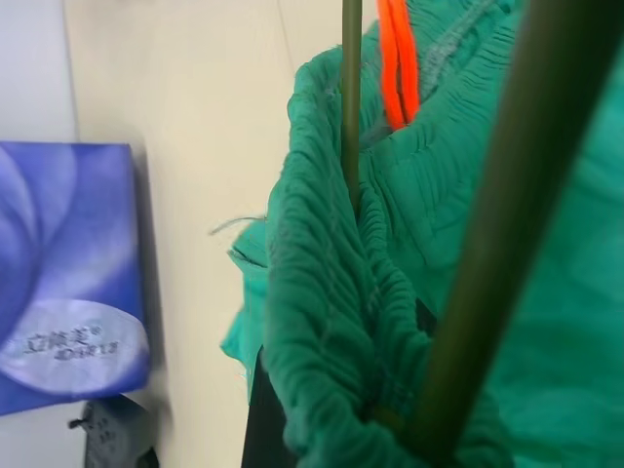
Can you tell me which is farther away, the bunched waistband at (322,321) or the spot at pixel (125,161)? spot at pixel (125,161)
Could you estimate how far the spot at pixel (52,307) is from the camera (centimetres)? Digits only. 33.3
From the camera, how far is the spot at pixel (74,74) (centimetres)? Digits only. 53.8
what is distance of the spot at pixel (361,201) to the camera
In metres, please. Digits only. 0.104
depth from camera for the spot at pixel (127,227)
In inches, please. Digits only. 14.4
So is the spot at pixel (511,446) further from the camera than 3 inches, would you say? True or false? true
